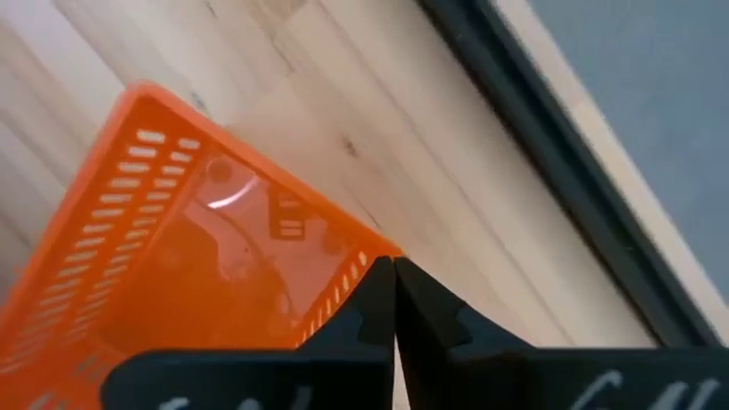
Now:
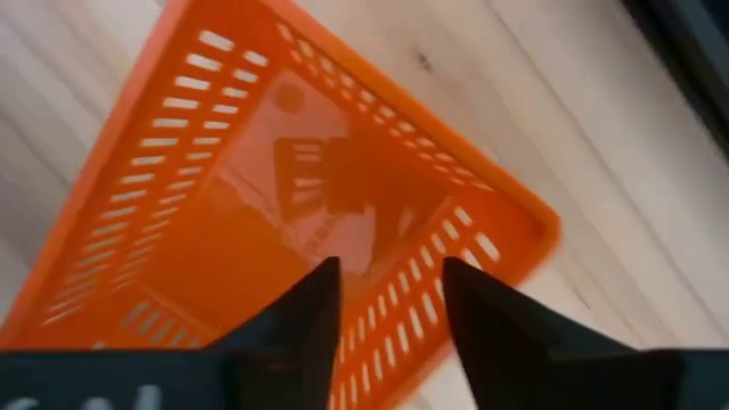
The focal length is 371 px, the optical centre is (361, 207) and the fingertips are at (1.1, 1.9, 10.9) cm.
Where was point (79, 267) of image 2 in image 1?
[33, 321]
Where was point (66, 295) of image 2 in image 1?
[19, 348]
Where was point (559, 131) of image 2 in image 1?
[456, 204]
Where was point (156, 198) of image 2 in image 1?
[107, 258]
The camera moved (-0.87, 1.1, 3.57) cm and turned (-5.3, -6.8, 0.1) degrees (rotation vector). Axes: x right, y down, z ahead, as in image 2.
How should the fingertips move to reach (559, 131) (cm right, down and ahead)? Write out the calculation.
Same point in image 1: (456, 204)
Lens distortion: small
Without the rotation = (456, 204) rotated by (5.3, 6.8, -0.1) degrees = (505, 169)
Shift in x = 505 - 559 = -54 px
Pixels from centre = 505 - 361 = 144 px
Depth = (focal length · move right - pixels from centre · move ahead) / shift = (371 · (-0.87) - 144 · 3.57) / (-54) = (-322.77 - 514.08) / (-54) = -836.85 / (-54) = 15.5 cm
Right of the camera = (x - centre x) · depth / focal length = (559 - 361) · 15.5 / 371 = 8.3 cm
Down from the camera = (y - centre y) · depth / focal length = (131 - 207) · 15.5 / 371 = -3.2 cm
Offset = (right, down, depth) - fingertips = (8.3, -3.2, 15.5) - (1.1, 1.9, 10.9) = (7.2, -5.1, 4.6) cm
Between the fingers? no
